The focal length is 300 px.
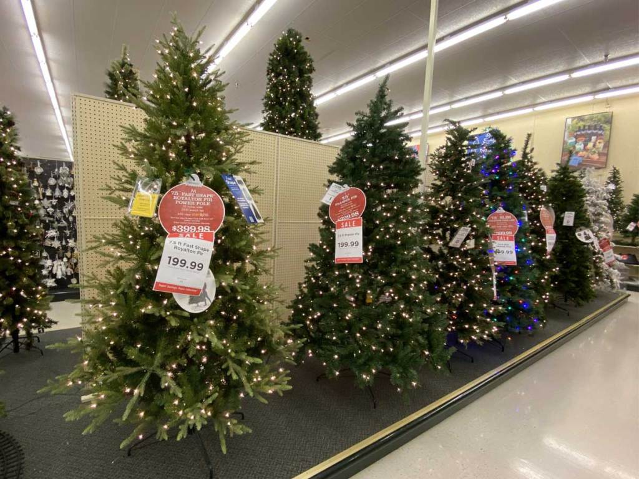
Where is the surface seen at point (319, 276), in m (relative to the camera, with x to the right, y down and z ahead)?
(0.00, 0.29, 2.32)

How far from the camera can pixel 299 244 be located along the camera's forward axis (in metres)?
3.43

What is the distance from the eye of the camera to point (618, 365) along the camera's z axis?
3.27m

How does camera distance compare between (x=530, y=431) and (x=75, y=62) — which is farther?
(x=75, y=62)

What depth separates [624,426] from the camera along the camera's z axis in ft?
7.54

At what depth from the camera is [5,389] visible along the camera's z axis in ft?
7.55

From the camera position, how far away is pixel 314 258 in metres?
2.32

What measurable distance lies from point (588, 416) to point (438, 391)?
1.18m

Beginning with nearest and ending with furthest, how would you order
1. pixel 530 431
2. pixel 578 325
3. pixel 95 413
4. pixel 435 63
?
pixel 95 413 → pixel 530 431 → pixel 578 325 → pixel 435 63

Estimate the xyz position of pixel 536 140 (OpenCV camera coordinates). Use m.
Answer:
(6.87, -3.15, 9.38)

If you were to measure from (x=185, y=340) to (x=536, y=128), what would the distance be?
11.6 m

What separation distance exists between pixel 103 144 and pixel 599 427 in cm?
431

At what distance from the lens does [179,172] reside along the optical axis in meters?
1.48

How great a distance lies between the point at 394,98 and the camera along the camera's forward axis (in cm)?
843

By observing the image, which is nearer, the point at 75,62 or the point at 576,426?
the point at 576,426

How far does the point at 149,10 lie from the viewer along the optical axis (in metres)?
5.08

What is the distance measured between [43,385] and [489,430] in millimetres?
3467

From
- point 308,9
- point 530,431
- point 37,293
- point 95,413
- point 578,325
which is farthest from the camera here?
point 308,9

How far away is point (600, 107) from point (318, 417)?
1094 centimetres

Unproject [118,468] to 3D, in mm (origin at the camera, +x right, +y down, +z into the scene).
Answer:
(-1096, 1253, 1617)

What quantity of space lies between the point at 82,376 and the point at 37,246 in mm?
2045

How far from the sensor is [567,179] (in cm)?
456

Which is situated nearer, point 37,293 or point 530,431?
point 530,431
